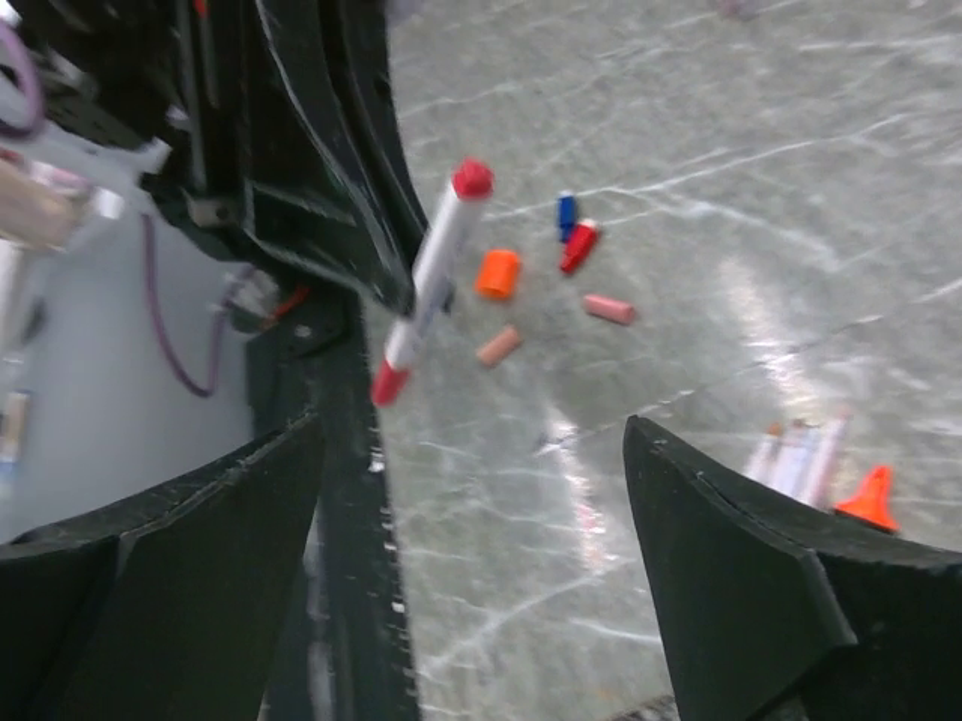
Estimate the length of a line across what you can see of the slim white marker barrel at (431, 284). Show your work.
Physical size ≈ 1.2 cm
Endpoints: (413, 276), (446, 291)
Size in the image = √((446 − 413)² + (291 − 276)²) = 36 px
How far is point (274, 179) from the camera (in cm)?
22.1
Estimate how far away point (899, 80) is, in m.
0.348
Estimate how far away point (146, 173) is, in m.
0.395
